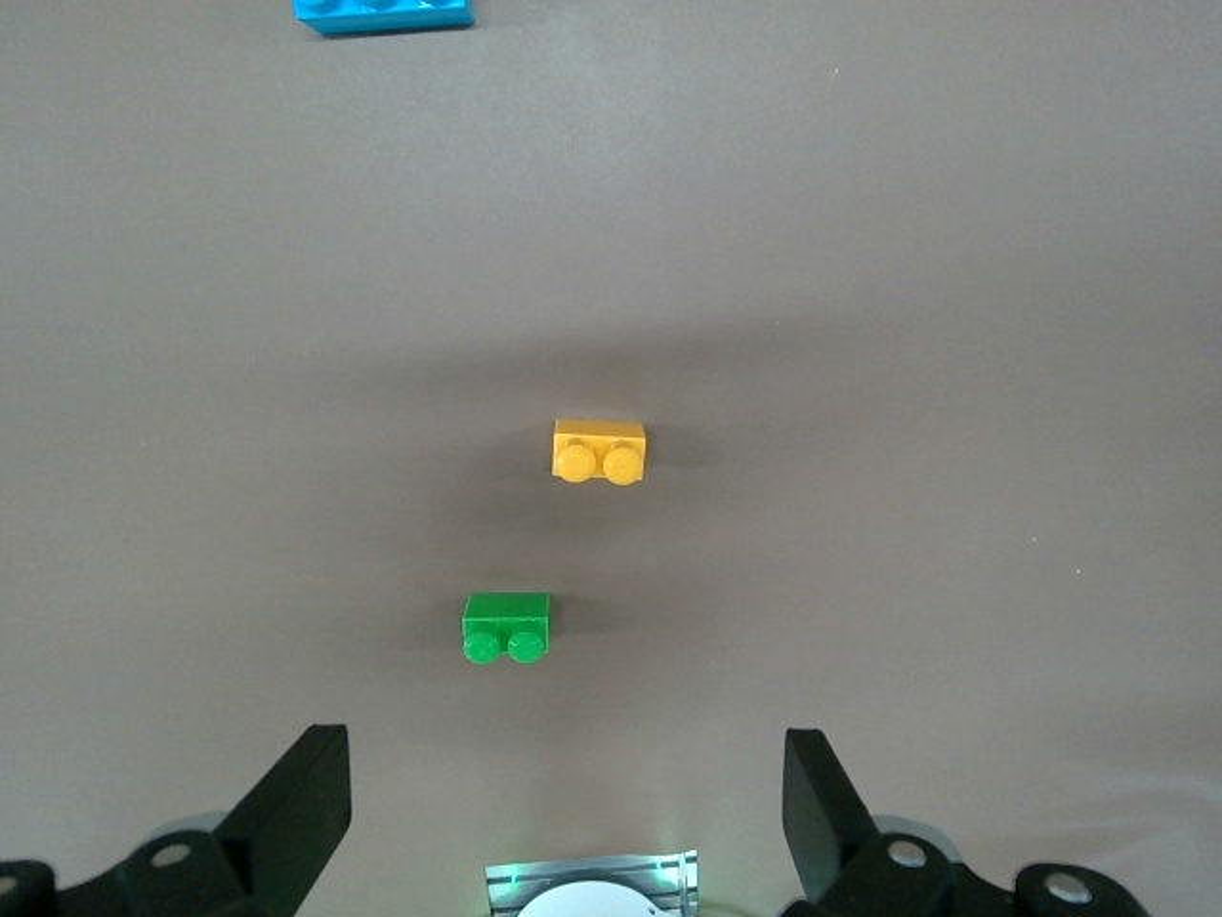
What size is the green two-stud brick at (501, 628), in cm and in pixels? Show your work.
True span ≈ 6.3 cm
Opposite edges: (463, 628), (548, 628)
Span in pixels = 548 - 463 = 85 px
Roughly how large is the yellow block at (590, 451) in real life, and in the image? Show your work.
True span ≈ 6.0 cm
Opposite edges: (555, 450), (644, 454)
Span in pixels = √((644 - 555)² + (454 - 450)²) = 89 px
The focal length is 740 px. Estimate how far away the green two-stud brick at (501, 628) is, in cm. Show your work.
Distance = focal length · true span / span in pixels = 740 · 6.3 / 85 = 54.8 cm
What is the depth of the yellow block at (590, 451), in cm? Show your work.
Distance = focal length · true span / span in pixels = 740 · 6.0 / 89 = 49.9 cm
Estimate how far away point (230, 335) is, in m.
0.502
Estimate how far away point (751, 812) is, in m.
0.669
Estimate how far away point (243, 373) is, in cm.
51.1
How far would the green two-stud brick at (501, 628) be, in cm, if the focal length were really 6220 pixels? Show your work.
Distance = focal length · true span / span in pixels = 6220 · 6.3 / 85 = 461.0 cm
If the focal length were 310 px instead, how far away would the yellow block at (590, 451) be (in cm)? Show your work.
Distance = focal length · true span / span in pixels = 310 · 6.0 / 89 = 20.9 cm
